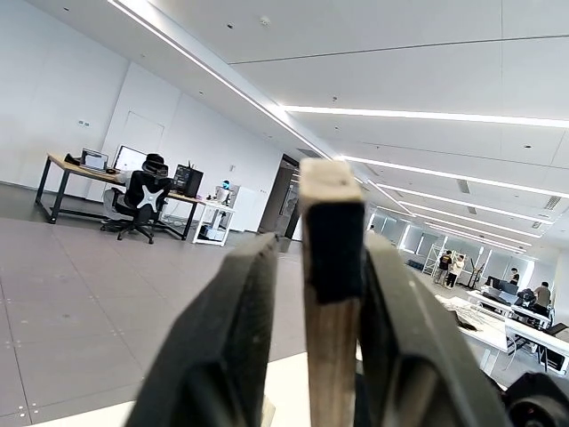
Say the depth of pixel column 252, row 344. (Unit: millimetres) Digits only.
67
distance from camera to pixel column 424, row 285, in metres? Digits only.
0.069
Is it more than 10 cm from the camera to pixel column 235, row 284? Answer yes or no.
no
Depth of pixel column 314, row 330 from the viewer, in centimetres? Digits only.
7.6
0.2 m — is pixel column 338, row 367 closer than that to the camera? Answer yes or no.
yes
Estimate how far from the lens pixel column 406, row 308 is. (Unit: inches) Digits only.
2.4
